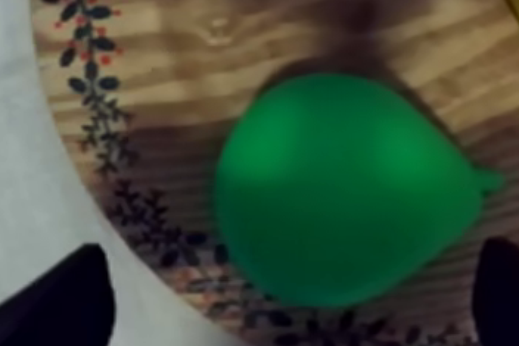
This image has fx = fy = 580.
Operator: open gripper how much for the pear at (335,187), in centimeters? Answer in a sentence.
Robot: The real-world width of the pear at (335,187) is close to 6.3 centimeters.
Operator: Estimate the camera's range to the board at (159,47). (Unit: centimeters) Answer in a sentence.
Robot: Measured from the camera, the board at (159,47) is 18.2 centimeters away.
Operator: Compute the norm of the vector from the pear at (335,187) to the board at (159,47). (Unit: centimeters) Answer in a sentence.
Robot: In the real scene, the pear at (335,187) and the board at (159,47) are separated by 8.2 centimeters, point to point.
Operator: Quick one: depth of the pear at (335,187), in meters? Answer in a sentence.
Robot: The camera is separated from the pear at (335,187) by 0.139 meters.
